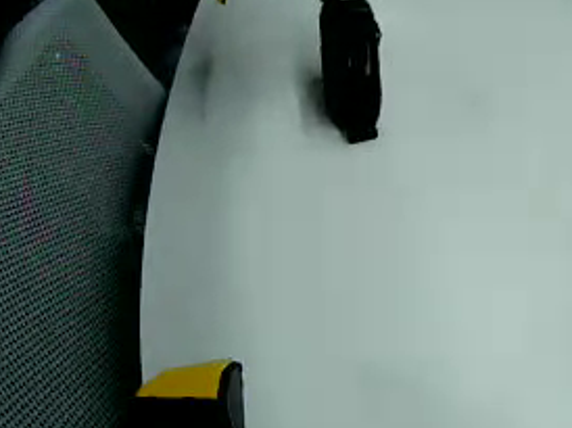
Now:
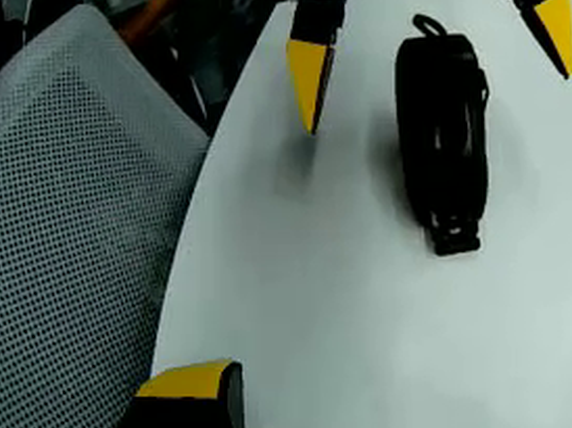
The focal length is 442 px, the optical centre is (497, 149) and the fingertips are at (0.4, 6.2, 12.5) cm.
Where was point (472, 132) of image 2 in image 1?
[370, 59]
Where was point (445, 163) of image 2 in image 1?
[353, 79]
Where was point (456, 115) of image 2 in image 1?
[360, 45]
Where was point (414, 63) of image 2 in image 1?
[334, 16]
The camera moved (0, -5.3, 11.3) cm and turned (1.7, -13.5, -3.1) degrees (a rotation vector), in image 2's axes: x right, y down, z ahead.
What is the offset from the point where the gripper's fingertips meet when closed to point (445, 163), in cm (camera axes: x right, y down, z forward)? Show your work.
In image 1: (353, 79)
Lens distortion: small
Corrected for the turn = (353, 79) rotated by (-1.7, 13.5, 3.1) degrees = (466, 91)
Shift in y = 91 − 163 = -72 px
Pixels from centre = 91 − 149 = -58 px
Depth = (focal length × move down − pixels from centre × move ahead) / shift = (442 × (-5.3) − (-58) × 11.3) / (-72) = (-2342.6 − (-655.4)) / (-72) = -1687.2 / (-72) = 23.4 cm
Right of the camera = (x − centre x) × depth / focal length = (445 − 497) × 23.4 / 442 = -2.8 cm
Down from the camera = (y − centre y) × depth / focal length = (163 − 149) × 23.4 / 442 = 0.7 cm
Offset = (right, down, depth) − fingertips = (-2.8, 0.7, 23.4) − (0.4, 6.2, 12.5) = (-3.2, -5.5, 10.9) cm
Between the fingers? no
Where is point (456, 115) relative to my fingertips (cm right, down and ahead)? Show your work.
In image 1: (360, 45)
Lens distortion: too large to triangulate
Depth by eye ≈ 22.6 cm
Right of the camera = (x − centre x) × depth / focal length = (456 − 497) × 22.6 / 442 = -2.1 cm
Down from the camera = (y − centre y) × depth / focal length = (115 − 149) × 22.6 / 442 = -1.7 cm
Offset = (right, down, depth) − fingertips = (-2.1, -1.7, 22.6) − (0.4, 6.2, 12.5) = (-2.5, -7.9, 10.1) cm
Between the fingers? no
